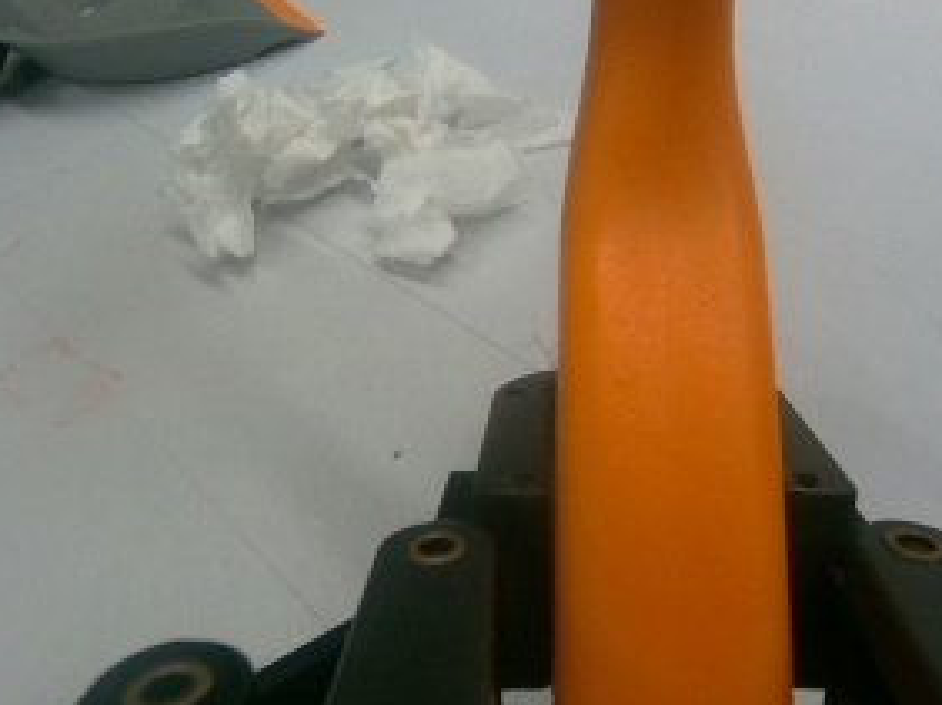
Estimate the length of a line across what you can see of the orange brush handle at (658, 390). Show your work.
True size ≈ 2.2 cm
Edge pixels: (559, 390), (773, 390)
Size in pixels = 773 - 559 = 214 px
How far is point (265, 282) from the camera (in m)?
0.27
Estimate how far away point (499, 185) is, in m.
0.27
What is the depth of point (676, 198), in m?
0.08
